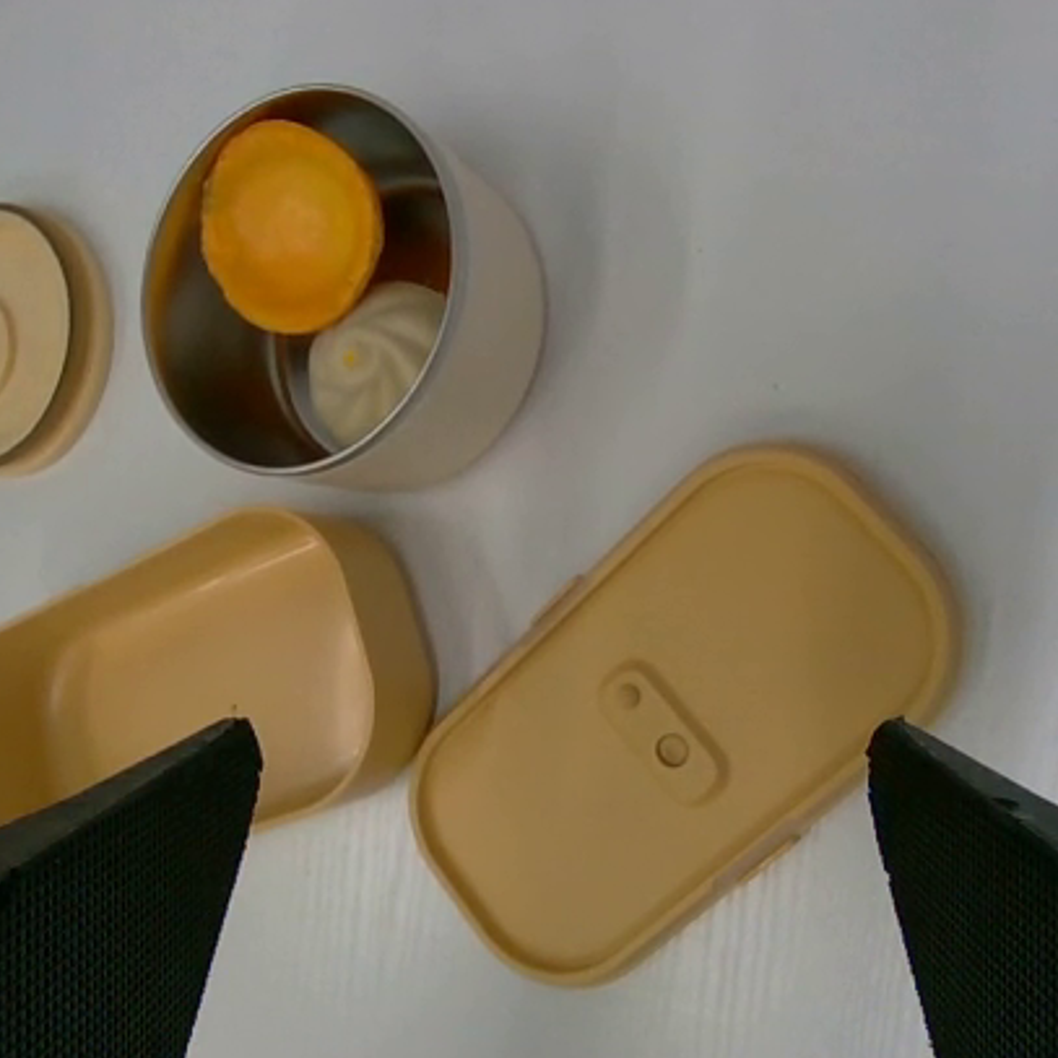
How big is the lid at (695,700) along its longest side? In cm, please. 18.4
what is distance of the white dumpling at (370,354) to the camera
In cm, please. 31.1
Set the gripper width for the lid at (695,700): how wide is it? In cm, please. 10.1
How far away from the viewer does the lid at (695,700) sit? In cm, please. 30.6
